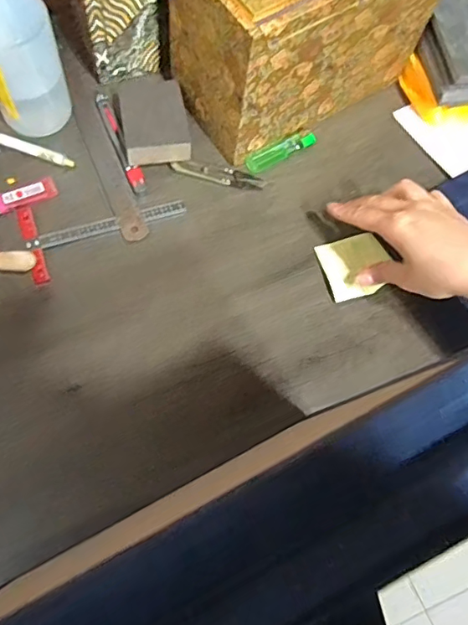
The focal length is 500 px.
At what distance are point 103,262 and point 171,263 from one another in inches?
2.70

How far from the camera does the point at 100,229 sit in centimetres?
51.3

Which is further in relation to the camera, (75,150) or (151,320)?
(75,150)

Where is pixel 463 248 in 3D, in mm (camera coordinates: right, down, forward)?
(180, -50, 415)

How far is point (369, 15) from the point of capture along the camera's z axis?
48.8 cm

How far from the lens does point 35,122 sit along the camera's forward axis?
52.7 centimetres

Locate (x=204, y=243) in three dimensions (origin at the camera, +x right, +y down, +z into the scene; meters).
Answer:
(-0.031, -0.071, 0.520)

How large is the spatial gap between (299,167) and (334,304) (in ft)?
0.544

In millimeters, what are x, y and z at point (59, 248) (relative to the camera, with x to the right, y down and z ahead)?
(-178, -65, 499)

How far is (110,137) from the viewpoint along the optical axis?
0.554 m

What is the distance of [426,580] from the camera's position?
110.5 centimetres

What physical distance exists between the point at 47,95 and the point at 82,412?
13.05 inches

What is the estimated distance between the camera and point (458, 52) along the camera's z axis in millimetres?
548

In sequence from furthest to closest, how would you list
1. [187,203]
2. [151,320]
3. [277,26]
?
1. [187,203]
2. [151,320]
3. [277,26]

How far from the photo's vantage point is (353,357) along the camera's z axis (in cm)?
48.7

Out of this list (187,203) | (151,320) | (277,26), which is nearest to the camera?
(277,26)

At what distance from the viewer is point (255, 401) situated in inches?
18.75

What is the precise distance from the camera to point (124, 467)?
1.517 ft

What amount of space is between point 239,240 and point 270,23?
19.1 centimetres

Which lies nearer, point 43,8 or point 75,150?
point 43,8

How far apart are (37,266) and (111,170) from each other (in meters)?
0.136

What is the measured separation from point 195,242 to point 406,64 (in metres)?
0.331

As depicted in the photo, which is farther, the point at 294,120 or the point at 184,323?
the point at 294,120
